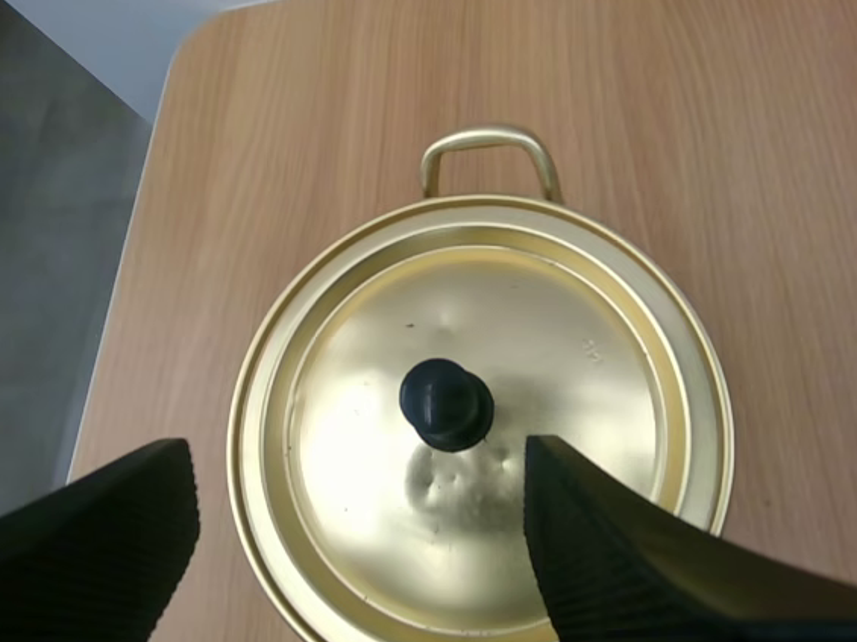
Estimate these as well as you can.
Can you estimate how far the looped pot handle at (x=481, y=137) is from the lid at (x=464, y=327) (cm)? Reply in plain English. About 7.1 cm, straight-line.
The black knob width (cm)? Reply in plain English. 3.1 cm, roughly.
Of the black knob and the looped pot handle, which one is farther from the camera? Reply in plain English. The looped pot handle is farther.
Distance of the lid from the lens (cm)? Reply in plain English. Approximately 21.1 cm.
